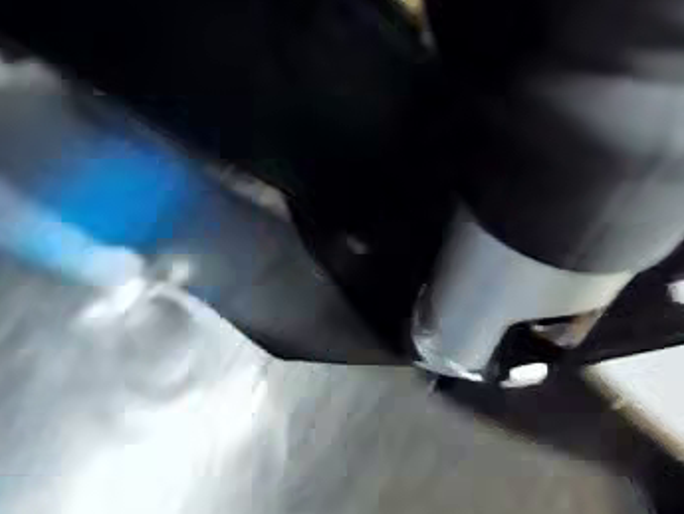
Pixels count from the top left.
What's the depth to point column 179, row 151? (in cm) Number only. 13.9
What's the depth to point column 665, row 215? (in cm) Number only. 7.1
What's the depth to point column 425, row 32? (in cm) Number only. 8.7
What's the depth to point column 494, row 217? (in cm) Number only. 8.5
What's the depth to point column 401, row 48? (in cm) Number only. 9.3
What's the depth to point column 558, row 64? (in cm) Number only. 6.0
